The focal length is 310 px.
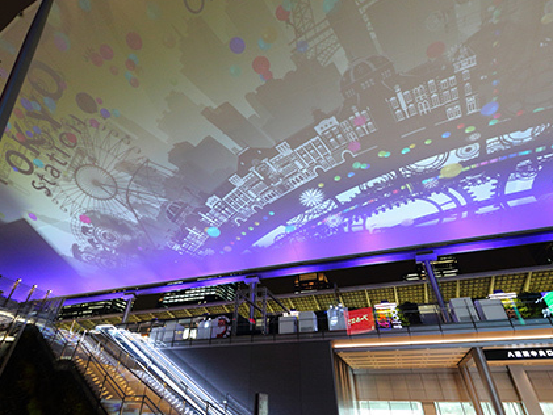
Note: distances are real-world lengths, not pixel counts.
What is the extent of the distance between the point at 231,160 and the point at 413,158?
5.03 m

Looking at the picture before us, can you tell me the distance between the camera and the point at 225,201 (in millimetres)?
10047

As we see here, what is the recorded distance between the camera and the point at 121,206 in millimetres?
10349

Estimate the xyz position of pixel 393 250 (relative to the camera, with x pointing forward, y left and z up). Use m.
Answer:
(13.80, -5.03, -1.87)

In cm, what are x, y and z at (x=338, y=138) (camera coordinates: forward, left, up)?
(815, -157, 179)

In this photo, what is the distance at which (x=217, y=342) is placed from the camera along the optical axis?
40.3ft

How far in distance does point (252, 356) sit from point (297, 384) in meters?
1.91

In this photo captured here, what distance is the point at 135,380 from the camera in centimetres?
840

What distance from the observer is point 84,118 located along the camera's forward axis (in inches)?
309

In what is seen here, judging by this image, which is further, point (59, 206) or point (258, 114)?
point (59, 206)

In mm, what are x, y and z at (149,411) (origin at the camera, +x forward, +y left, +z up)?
(6287, 2627, -4172)

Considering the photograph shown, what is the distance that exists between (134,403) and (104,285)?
12.0 m

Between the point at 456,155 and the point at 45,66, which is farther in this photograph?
the point at 456,155

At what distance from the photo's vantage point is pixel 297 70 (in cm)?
679

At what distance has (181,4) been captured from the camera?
233 inches

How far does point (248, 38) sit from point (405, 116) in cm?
411

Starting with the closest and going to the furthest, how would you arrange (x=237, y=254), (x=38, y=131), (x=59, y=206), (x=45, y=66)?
(x=45, y=66) → (x=38, y=131) → (x=59, y=206) → (x=237, y=254)

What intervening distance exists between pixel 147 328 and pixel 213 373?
12.5 ft

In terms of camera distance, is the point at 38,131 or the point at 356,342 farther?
the point at 356,342

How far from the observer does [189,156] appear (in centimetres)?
864

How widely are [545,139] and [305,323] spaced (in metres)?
8.99

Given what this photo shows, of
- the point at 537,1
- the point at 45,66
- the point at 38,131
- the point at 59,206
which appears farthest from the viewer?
the point at 59,206

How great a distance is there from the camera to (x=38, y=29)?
132 inches
